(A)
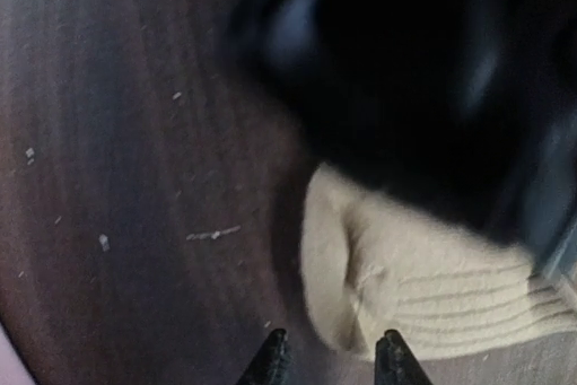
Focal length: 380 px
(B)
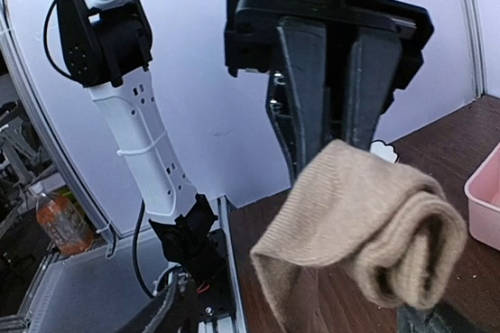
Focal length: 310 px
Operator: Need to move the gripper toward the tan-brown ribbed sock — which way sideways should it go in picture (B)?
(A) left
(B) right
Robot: B
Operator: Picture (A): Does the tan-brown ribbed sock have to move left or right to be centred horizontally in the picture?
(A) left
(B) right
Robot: A
